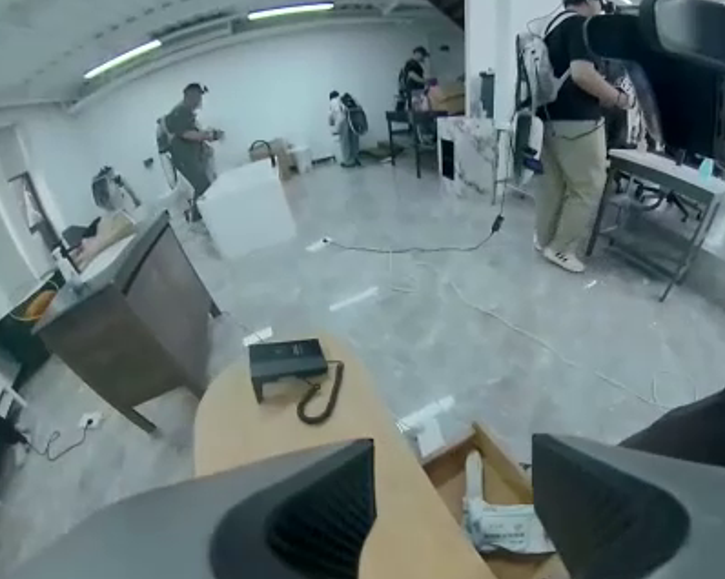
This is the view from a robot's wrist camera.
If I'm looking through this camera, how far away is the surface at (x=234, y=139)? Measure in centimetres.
452 centimetres
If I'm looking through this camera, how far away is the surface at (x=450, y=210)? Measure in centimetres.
251 centimetres
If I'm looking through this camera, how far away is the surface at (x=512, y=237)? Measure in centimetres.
192 centimetres
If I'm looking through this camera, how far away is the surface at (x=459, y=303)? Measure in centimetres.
147 centimetres
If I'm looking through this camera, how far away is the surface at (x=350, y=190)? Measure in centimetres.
355 centimetres
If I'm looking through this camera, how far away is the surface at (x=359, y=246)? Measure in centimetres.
225 centimetres
